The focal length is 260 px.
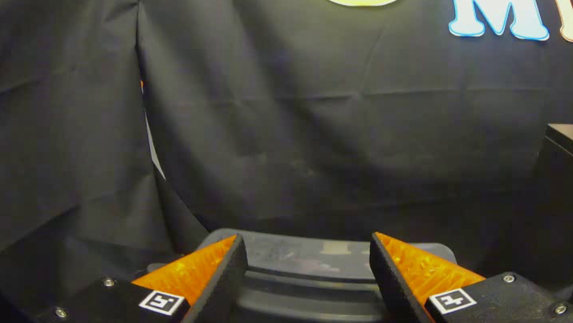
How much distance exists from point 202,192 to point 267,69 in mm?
437

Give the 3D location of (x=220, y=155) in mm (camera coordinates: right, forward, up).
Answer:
(-180, 699, 16)

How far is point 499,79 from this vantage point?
21.29 inches

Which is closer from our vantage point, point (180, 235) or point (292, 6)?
point (292, 6)

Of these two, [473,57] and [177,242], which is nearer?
[473,57]

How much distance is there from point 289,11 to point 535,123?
85.9cm

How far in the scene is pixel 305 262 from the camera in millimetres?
332

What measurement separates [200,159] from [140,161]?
168mm

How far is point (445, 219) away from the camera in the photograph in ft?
2.42

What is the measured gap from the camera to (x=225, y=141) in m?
0.69

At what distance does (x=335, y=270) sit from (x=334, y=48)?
0.57 m

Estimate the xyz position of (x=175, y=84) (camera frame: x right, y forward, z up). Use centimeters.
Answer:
(-29.5, 61.5, 21.7)

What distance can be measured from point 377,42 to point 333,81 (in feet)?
0.56

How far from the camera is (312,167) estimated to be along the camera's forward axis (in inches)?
28.66

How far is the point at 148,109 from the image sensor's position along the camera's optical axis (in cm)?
63.5

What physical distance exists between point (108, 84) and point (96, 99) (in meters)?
0.05

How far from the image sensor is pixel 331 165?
28.35 inches

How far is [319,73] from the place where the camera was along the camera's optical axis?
2.045 ft

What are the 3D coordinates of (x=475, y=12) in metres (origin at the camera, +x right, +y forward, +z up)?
(0.534, 0.485, 0.474)

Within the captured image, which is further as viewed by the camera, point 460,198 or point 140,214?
point 460,198

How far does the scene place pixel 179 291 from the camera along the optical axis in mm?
92
